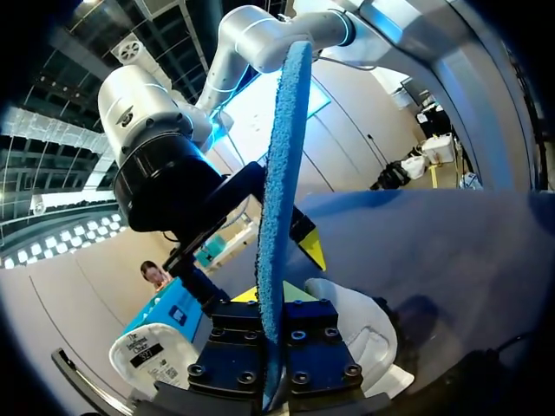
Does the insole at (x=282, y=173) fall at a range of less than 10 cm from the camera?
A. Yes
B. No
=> A. Yes
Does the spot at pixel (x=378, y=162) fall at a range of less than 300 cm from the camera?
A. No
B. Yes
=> B. Yes
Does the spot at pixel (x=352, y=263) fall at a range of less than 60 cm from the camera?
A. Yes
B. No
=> A. Yes
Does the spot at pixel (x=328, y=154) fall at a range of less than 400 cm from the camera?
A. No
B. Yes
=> B. Yes
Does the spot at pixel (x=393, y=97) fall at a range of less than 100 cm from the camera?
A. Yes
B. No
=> B. No
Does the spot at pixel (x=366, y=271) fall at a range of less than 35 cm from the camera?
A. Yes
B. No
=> A. Yes
